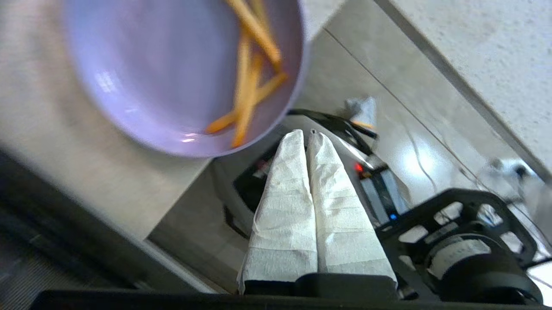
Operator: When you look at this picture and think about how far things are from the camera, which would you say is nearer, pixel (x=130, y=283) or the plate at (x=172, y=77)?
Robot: plate at (x=172, y=77)
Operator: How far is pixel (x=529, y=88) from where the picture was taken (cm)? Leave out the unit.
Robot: 23.9
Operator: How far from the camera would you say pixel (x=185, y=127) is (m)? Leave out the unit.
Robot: 0.267
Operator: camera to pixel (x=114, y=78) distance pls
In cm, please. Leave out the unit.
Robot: 24.8
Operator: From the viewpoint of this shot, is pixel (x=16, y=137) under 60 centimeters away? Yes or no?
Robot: Yes.
